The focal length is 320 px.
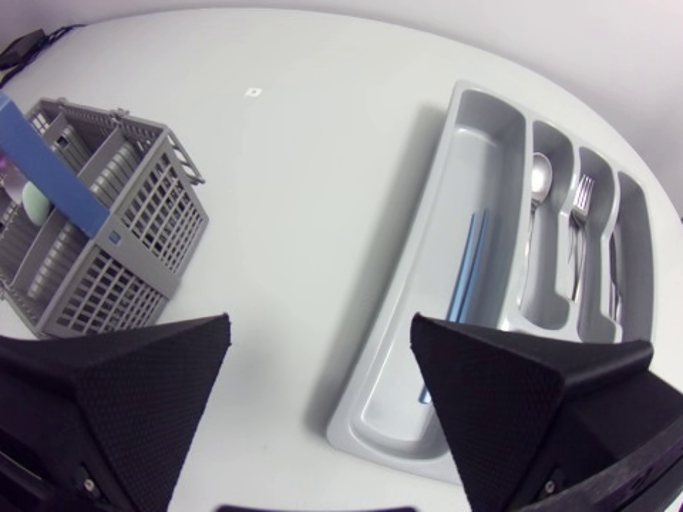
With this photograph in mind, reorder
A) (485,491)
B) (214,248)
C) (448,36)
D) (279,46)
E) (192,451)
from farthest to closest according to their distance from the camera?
(448,36) > (279,46) > (214,248) > (192,451) > (485,491)

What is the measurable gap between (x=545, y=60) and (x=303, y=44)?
0.43 metres

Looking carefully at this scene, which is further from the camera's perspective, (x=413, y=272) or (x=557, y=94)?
(x=557, y=94)

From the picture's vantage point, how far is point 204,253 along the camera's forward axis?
262 mm

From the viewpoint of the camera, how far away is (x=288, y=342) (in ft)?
0.78

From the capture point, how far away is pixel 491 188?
305mm

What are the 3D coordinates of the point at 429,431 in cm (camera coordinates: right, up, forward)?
(6.6, -13.1, 21.0)

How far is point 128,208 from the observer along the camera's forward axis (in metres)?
0.16

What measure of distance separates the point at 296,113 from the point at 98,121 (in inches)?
8.41

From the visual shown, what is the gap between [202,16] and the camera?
0.45 m

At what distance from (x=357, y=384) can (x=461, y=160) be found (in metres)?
0.25

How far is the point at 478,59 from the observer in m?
0.42

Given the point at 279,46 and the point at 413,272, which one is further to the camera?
the point at 279,46

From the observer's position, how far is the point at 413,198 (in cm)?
29.5

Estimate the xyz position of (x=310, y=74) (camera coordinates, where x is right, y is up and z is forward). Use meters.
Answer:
(-0.037, 0.232, 0.367)

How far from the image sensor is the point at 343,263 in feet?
0.87

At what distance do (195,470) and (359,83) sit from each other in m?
0.44

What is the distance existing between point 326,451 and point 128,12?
3.035 ft

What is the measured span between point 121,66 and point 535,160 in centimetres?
63.2

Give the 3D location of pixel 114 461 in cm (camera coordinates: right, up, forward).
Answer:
(-4.2, -4.0, 4.1)

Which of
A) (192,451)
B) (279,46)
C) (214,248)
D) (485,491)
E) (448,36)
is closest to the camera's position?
(485,491)

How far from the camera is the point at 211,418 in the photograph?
20.8 centimetres

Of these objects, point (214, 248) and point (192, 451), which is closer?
point (192, 451)
